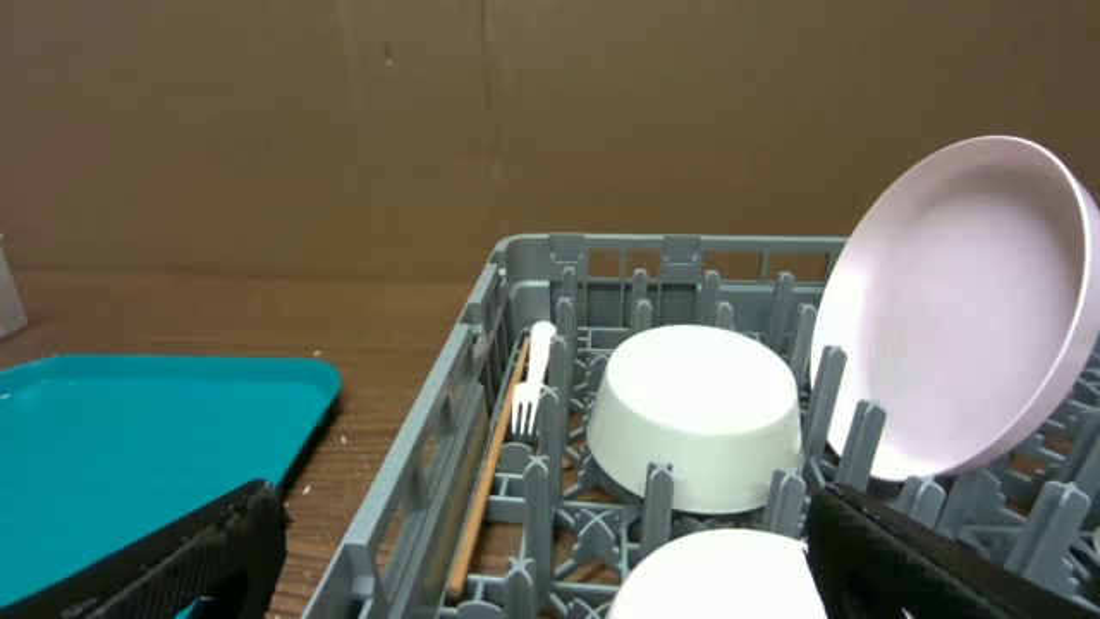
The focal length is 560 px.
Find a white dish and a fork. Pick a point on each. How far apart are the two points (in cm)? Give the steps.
White dish: at (696, 401), depth ≈ 27.3 cm
Fork: at (521, 427), depth ≈ 35.6 cm
Difference in the image plane ≈ 9.4 cm
Depth difference = 35.6 − 27.3 = 8.3 cm
Total distance = √(difference in the image plane² + depth difference²) = √(9.4² + 8.3²) = 12.5 cm
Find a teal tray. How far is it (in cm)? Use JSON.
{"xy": [140, 432], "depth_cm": 40.6}
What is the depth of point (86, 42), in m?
0.595
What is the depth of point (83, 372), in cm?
47.5
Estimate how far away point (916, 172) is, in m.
0.339
